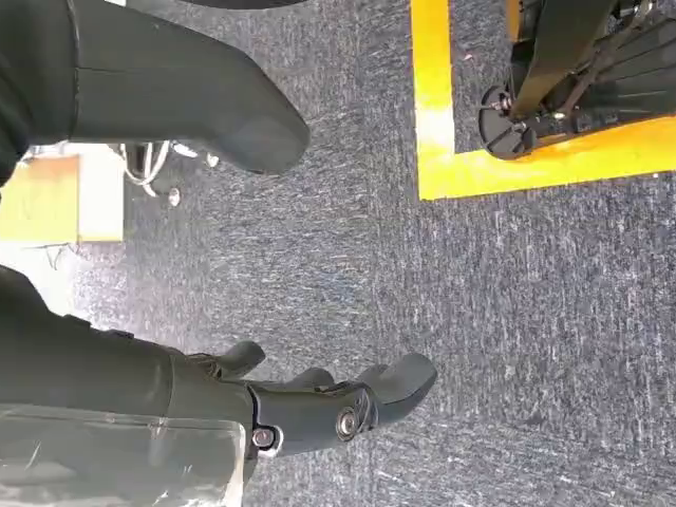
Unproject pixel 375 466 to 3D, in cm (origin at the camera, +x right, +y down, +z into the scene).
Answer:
(6.1, 34.9, 74.9)

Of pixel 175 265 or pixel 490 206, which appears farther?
pixel 175 265

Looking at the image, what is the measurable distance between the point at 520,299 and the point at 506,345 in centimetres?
6.5

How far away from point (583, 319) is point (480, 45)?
1.221 feet

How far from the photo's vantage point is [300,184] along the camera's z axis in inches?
33.06

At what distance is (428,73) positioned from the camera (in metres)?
0.665

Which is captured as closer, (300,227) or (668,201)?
(668,201)

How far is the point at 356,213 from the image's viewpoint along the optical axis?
758mm

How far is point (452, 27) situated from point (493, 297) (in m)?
0.373

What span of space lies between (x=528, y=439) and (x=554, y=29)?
48.1 centimetres

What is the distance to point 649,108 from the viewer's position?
483mm

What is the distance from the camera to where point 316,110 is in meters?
0.809

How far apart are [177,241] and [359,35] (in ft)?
2.141

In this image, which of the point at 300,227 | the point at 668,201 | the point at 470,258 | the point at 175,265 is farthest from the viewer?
the point at 175,265

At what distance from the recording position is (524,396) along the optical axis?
1.939ft

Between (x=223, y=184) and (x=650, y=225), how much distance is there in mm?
764

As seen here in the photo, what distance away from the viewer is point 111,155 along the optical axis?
1.279 metres

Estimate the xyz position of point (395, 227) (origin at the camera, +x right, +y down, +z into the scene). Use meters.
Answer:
(0.087, -0.040, 0.710)

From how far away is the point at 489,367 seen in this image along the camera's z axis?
62.0 cm

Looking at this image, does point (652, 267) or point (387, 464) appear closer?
point (652, 267)

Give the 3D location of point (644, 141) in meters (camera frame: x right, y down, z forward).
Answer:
(0.324, -0.119, 0.500)

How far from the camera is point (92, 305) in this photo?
1.450m

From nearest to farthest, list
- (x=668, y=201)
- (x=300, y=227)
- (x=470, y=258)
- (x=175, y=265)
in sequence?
(x=668, y=201), (x=470, y=258), (x=300, y=227), (x=175, y=265)
